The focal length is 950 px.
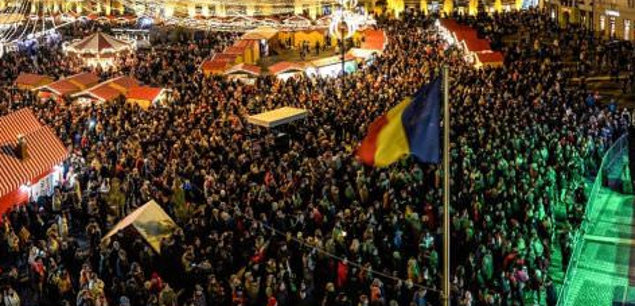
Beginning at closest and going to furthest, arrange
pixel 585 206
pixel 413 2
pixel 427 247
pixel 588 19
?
pixel 427 247 < pixel 585 206 < pixel 588 19 < pixel 413 2

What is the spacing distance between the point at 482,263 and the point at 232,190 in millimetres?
6383

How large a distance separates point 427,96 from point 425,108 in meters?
0.14

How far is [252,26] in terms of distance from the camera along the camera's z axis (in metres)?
46.3

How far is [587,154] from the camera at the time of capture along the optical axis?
22.0m

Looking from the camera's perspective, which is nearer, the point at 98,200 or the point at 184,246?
the point at 184,246

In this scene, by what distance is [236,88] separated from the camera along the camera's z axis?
31798 mm

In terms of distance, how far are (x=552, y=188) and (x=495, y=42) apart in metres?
26.2

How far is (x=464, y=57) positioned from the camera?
3582cm

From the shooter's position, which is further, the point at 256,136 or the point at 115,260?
the point at 256,136

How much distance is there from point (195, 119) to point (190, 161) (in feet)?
17.4

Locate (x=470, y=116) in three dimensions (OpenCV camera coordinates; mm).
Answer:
(3950, -942, 24533)

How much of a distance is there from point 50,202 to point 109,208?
152 centimetres

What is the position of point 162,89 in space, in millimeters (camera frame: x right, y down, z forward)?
(-5072, -2065, 30828)

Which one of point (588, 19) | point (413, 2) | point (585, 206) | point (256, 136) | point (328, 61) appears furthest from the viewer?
point (413, 2)

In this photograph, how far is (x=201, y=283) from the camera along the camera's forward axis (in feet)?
48.5

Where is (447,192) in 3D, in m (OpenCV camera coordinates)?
(1.18, 0.35, 8.68)

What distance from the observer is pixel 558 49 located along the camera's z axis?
3928cm

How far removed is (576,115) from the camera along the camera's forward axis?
25556 mm

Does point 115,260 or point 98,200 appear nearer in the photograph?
point 115,260

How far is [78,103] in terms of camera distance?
30757 mm

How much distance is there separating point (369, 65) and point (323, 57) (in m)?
3.39

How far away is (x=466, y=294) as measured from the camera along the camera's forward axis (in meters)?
12.9
